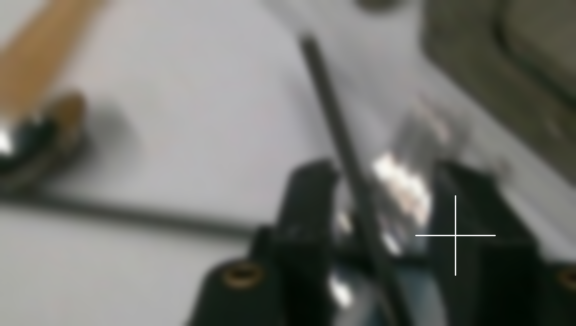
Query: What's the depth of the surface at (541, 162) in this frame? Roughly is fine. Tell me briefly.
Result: Approximately 16 centimetres.
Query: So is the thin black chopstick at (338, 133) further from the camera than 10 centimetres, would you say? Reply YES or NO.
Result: YES
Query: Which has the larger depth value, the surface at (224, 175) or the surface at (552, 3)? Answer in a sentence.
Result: That would be the surface at (224, 175).
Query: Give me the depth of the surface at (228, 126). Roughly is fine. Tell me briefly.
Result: Maybe 18 centimetres.
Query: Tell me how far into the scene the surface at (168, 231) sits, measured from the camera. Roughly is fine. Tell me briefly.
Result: 16 centimetres.
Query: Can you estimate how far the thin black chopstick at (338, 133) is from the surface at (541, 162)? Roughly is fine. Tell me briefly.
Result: Looks like 7 centimetres.
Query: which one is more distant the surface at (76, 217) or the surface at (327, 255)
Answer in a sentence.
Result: The surface at (76, 217) is farther.
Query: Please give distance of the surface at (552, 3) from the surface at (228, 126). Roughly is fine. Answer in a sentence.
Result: The distance is about 11 centimetres.
